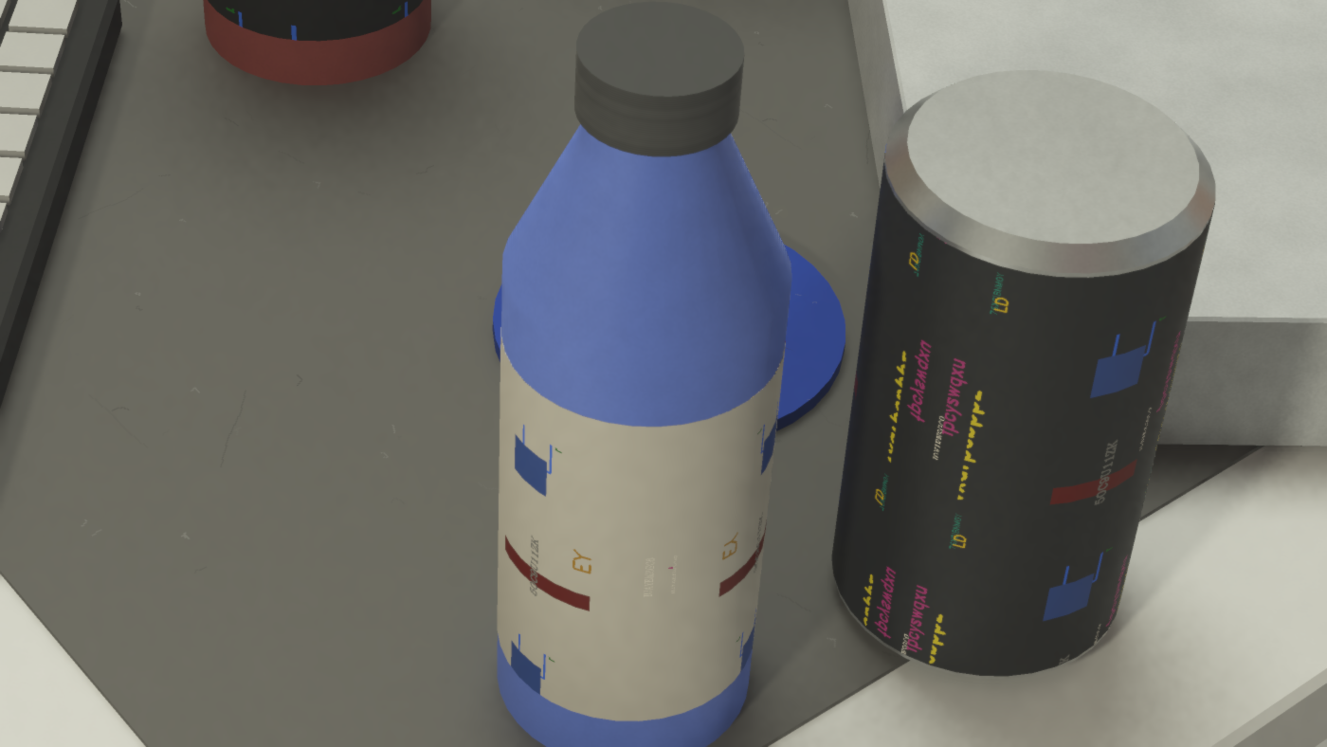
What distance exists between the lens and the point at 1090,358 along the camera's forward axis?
1.669ft

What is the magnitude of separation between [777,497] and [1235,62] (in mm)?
184

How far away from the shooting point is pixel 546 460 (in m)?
0.500

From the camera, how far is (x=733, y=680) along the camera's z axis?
54.9 centimetres

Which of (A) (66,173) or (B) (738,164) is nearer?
(B) (738,164)

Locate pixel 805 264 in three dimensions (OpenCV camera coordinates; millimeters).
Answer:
(37, -28, 675)

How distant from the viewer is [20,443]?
615 mm

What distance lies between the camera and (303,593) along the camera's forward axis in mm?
583

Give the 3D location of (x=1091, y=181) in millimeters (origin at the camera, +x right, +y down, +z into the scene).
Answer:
(84, -38, 509)

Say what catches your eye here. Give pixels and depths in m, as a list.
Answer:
- can [1014, 367]: 0.510 m

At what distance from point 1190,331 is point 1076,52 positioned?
0.362ft

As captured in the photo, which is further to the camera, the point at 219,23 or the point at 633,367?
the point at 219,23

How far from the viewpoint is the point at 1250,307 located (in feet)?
2.007

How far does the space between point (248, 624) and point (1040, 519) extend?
0.176 metres

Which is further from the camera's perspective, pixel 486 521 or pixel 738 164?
pixel 486 521

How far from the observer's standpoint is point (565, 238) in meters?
0.474

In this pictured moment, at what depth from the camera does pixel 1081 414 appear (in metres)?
0.518

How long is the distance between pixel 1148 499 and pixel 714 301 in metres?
0.185
